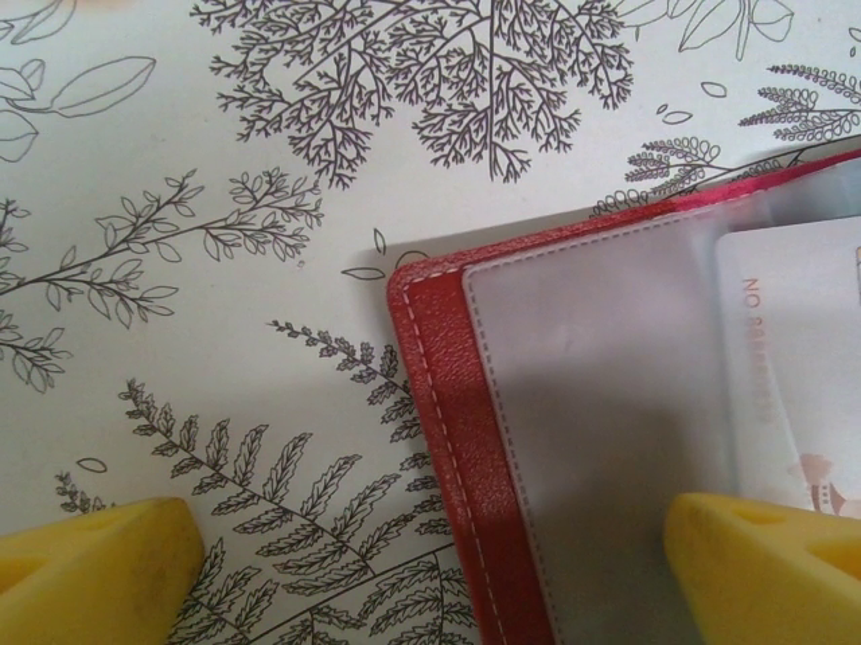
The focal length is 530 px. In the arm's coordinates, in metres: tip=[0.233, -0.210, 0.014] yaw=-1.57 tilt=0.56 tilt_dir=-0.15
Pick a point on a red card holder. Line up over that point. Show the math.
Red card holder: pixel (509, 556)
Spot straight below the gripper: (445, 514)
Offset right in the picture ~ 0.011 m
Offset up in the picture ~ -0.008 m
Picture right, in the arm's axes = (cos(yaw), sin(yaw)) = (cos(-1.57), sin(-1.57)) = (0.001, -1.000)
Picture up, in the arm's axes = (-sin(yaw), cos(yaw)) = (1.000, 0.001)
Move = offset right * picture right + offset up * picture up = 0.011 * (0.001, -1.000) + (-0.008) * (1.000, 0.001) = (-0.008, -0.011) m
Goal = tip + move = (0.233, -0.210) + (-0.008, -0.011) = (0.225, -0.221) m
Distance to move = sqrt((-0.008)**2 + (-0.011)**2) = 0.014 m
Lined up to begin with (within 0.02 m)? 0.014 < 0.02, so yes
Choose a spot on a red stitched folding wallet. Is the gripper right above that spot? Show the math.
Red stitched folding wallet: pixel (563, 350)
Spot straight below the gripper: (445, 514)
Offset right in the picture ~ 0.021 m
Offset up in the picture ~ 0.029 m
Picture right, in the arm's axes = (cos(yaw), sin(yaw)) = (cos(-1.57), sin(-1.57)) = (0.001, -1.000)
Picture up, in the arm's axes = (-sin(yaw), cos(yaw)) = (1.000, 0.001)
Move = offset right * picture right + offset up * picture up = 0.021 * (0.001, -1.000) + 0.029 * (1.000, 0.001) = (0.029, -0.021) m
Goal = tip + move = (0.233, -0.210) + (0.029, -0.021) = (0.262, -0.231) m
Distance to move = sqrt(0.029**2 + (-0.021)**2) = 0.036 m
Lined up (within 0.02 m)? 0.036 >= 0.02, so no
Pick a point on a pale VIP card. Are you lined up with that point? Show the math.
Pale VIP card: pixel (790, 278)
Spot straight below the gripper: (445, 514)
Offset right in the picture ~ 0.066 m
Offset up in the picture ~ 0.042 m
Picture right, in the arm's axes = (cos(yaw), sin(yaw)) = (cos(-1.57), sin(-1.57)) = (0.001, -1.000)
Picture up, in the arm's axes = (-sin(yaw), cos(yaw)) = (1.000, 0.001)
Move = offset right * picture right + offset up * picture up = 0.066 * (0.001, -1.000) + 0.042 * (1.000, 0.001) = (0.042, -0.066) m
Goal = tip + move = (0.233, -0.210) + (0.042, -0.066) = (0.275, -0.276) m
Distance to move = sqrt(0.042**2 + (-0.066)**2) = 0.078 m
Lined up (within 0.02 m)? 0.078 >= 0.02, so no
